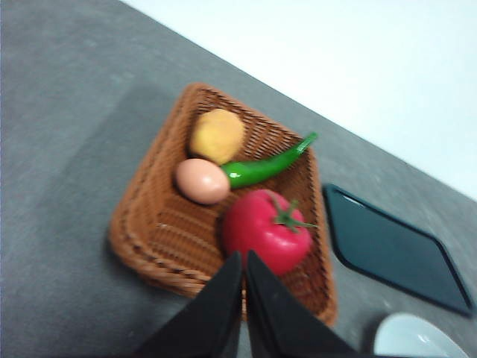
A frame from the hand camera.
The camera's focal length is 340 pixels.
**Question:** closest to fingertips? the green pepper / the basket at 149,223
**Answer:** The basket

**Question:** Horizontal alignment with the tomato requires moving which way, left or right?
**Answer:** Right

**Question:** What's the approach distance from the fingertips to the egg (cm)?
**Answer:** 21.0 cm

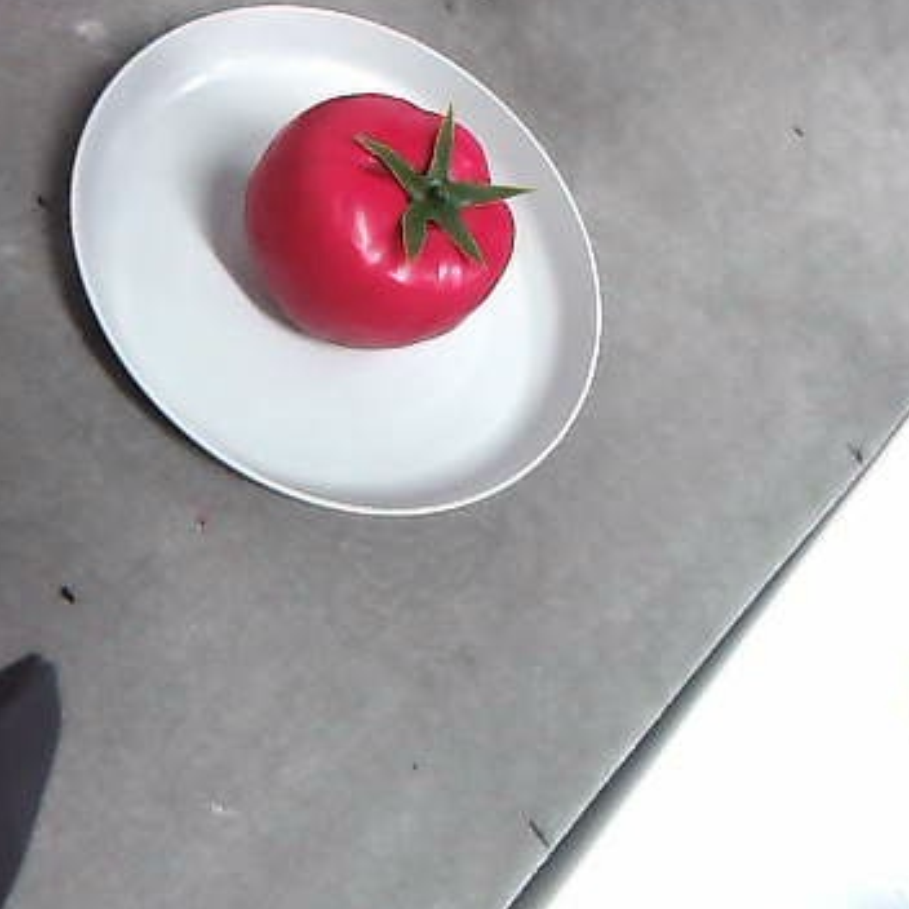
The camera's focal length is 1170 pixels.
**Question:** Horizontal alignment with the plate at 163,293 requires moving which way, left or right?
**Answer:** Left

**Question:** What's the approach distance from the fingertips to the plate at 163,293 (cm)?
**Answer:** 24.9 cm

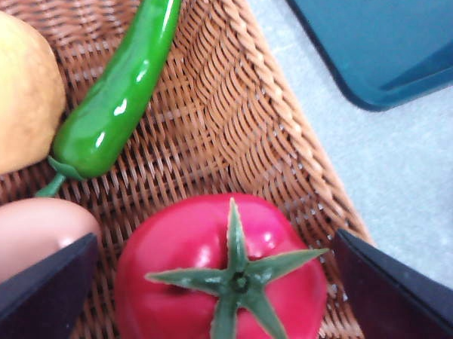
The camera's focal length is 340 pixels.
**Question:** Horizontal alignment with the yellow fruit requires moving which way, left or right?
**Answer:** Left

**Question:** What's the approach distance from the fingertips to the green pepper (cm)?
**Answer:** 8.3 cm

